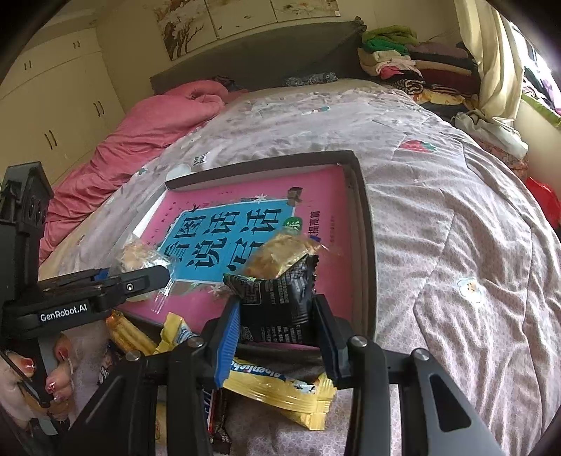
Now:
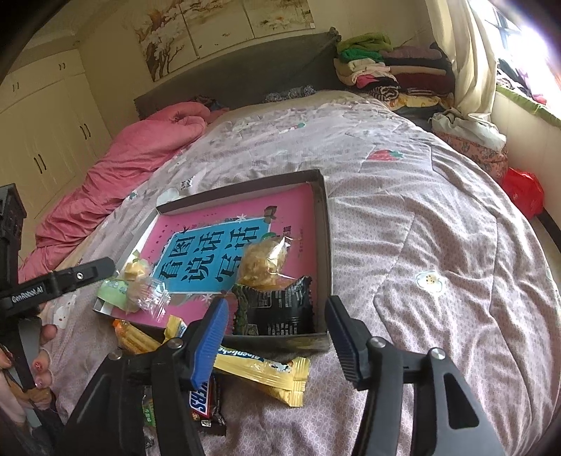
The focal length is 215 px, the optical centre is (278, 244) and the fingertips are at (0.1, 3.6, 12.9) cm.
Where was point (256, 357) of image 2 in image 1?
[276, 375]
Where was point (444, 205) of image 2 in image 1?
[483, 207]
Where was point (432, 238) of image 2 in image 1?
[472, 241]
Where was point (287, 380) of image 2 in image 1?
[311, 401]
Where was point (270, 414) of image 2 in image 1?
[285, 437]
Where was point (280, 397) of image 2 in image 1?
[301, 421]
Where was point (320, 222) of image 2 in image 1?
[353, 210]
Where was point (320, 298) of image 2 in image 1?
[354, 300]
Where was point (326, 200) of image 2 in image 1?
[361, 184]
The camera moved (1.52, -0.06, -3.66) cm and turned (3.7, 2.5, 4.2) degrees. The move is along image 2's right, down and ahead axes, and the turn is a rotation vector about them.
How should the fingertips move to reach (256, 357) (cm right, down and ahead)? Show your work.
In image 1: (276, 375)
Lens distortion: significant, but it mostly cancels in the depth
Corrected for the turn = (276, 375) rotated by (-3.7, -2.5, -4.2) degrees = (277, 395)
Parallax in y = 395 - 357 = 38 px
Pixels from centre = 395 - 244 = 151 px
Depth = (focal length * move down - pixels from centre * move ahead) / parallax = (215 * (-0.06) - 151 * (-3.66)) / 38 = (-12.9 - (-552.66)) / 38 = 539.76 / 38 = 14.2 cm
Right of the camera: about -1.6 cm
Down from the camera: about 8.3 cm
Offset = (right, down, depth) - fingertips = (-1.6, 8.3, 14.2) - (0.1, 3.6, 12.9) = (-1.7, 4.7, 1.3) cm
Between the fingers? no
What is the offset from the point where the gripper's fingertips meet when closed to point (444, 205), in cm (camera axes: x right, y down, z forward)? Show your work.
In image 1: (483, 207)
Lens distortion: too large to triangulate
Estimated depth: about 21.0 cm
Right of the camera: about 21.2 cm
Down from the camera: about -5.0 cm
Offset = (right, down, depth) - fingertips = (21.2, -5.0, 21.0) - (0.1, 3.6, 12.9) = (21.1, -8.6, 8.1) cm
Between the fingers? no
